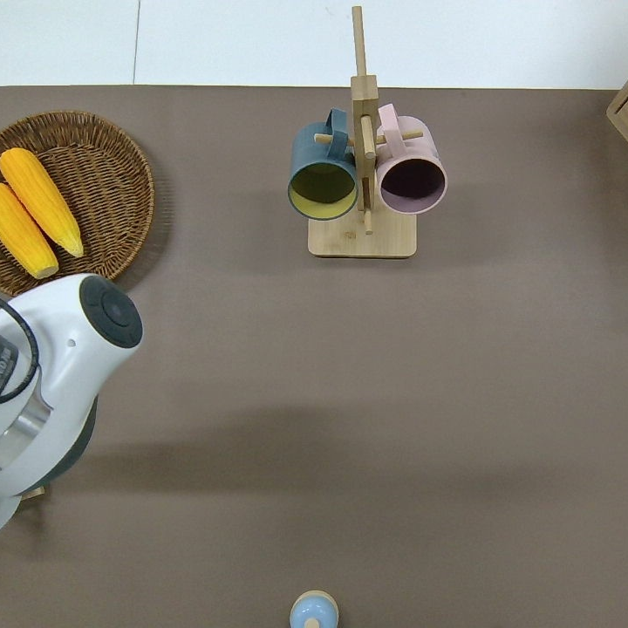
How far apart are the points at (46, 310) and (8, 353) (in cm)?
4.7
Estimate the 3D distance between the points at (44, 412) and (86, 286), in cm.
10.2
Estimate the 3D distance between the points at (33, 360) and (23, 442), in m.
0.067
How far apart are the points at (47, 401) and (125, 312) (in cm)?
9.5
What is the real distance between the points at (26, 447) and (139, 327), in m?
0.128
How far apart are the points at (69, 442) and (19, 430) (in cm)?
3.8
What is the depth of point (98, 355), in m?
0.470
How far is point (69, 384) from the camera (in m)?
0.453
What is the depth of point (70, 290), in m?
0.471
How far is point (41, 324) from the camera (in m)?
0.467
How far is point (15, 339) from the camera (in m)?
0.475
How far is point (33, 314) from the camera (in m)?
0.470
